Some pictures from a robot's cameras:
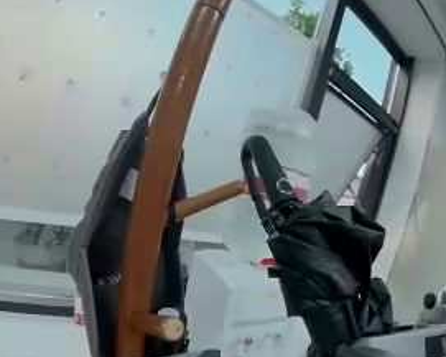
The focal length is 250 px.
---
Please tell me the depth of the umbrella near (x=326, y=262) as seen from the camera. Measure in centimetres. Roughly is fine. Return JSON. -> {"value_cm": 18}
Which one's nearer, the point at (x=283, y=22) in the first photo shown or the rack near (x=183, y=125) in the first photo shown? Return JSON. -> {"value": "rack near (x=183, y=125) in the first photo shown"}
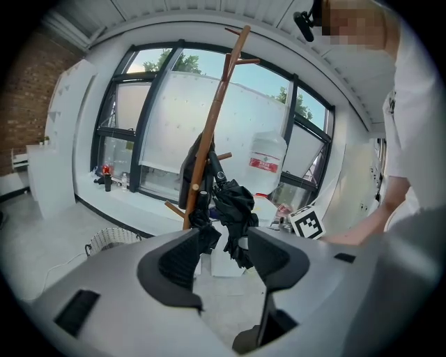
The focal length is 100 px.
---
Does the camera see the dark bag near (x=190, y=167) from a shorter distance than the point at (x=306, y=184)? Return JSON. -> {"value": true}
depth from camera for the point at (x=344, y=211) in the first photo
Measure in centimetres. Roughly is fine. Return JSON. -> {"value_cm": 20}
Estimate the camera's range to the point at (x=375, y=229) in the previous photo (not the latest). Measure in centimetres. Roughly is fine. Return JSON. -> {"value_cm": 18}
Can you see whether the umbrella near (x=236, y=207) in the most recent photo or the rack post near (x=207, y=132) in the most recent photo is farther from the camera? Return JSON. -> {"value": "rack post"}
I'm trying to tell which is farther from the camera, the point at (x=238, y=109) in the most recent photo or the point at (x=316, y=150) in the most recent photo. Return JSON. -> {"value": "point at (x=316, y=150) in the most recent photo"}
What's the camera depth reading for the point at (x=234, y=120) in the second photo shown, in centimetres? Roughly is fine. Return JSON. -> {"value_cm": 114}
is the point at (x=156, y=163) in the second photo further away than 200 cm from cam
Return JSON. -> {"value": false}
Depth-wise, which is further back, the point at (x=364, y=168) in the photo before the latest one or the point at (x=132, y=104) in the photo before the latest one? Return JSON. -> {"value": "point at (x=364, y=168) in the photo before the latest one"}
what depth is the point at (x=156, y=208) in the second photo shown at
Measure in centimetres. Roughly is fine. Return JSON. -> {"value_cm": 99}
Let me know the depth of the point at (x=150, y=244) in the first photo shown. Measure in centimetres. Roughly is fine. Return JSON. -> {"value_cm": 23}
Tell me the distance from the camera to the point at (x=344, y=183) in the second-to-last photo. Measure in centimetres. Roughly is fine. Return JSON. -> {"value_cm": 177}
